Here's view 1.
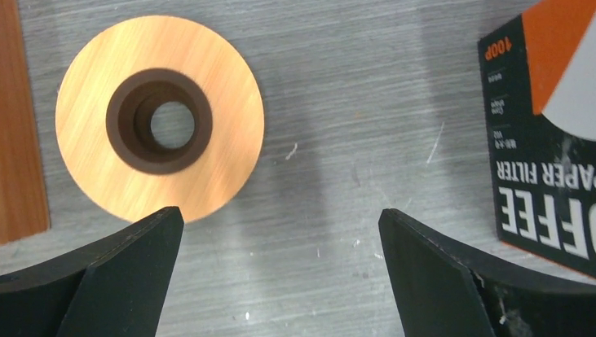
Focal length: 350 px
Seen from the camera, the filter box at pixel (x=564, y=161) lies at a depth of 167 mm.
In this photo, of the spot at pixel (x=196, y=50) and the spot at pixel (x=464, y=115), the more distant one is the spot at pixel (x=464, y=115).
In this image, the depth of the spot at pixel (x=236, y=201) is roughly 227 mm.
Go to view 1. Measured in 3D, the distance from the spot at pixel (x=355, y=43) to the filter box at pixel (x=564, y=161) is 130 mm.
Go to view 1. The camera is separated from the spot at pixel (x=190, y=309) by 228 mm.
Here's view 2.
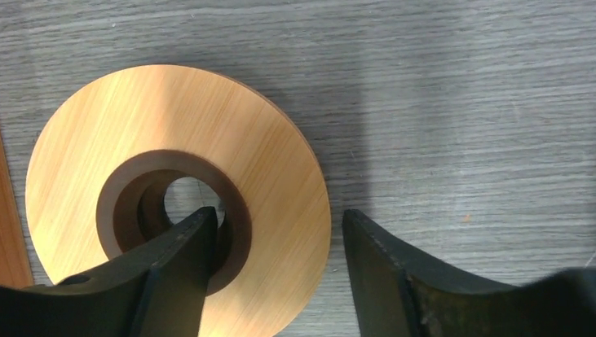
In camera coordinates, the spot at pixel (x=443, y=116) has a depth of 142 mm.
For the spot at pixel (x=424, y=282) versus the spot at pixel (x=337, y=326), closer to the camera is the spot at pixel (x=424, y=282).
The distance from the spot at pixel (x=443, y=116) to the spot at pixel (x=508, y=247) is 63 mm.
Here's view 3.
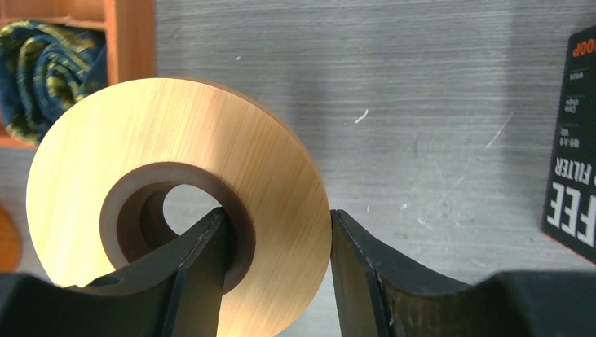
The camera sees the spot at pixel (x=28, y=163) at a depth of 308 mm.
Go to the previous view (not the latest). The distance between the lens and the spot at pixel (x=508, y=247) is 152 mm.
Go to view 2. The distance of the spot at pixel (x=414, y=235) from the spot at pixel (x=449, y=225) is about 15 mm.
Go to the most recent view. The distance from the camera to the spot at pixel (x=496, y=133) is 244 mm.
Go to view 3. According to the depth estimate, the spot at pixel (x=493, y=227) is 253 mm from the camera.
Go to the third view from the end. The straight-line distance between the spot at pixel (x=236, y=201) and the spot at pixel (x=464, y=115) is 156 mm.
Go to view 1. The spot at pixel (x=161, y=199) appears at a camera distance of 200 mm.
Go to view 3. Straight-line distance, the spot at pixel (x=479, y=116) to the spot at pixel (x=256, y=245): 190 mm.
